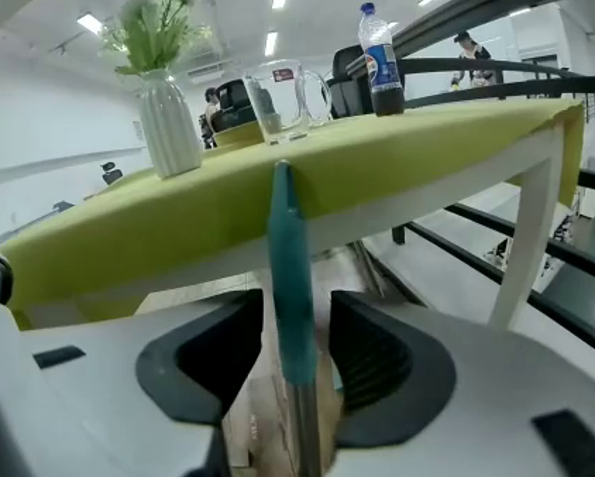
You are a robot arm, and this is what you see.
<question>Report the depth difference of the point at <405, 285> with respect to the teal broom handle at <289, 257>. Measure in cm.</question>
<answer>74.9</answer>
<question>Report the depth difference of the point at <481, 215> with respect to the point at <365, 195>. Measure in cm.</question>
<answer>39.8</answer>
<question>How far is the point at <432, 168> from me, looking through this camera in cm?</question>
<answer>11.0</answer>
